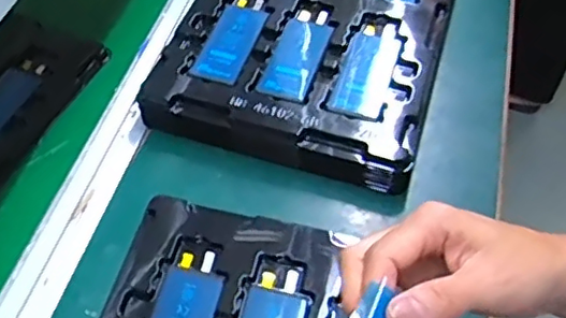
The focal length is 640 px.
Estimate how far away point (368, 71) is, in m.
0.557
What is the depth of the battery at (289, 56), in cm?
57.6
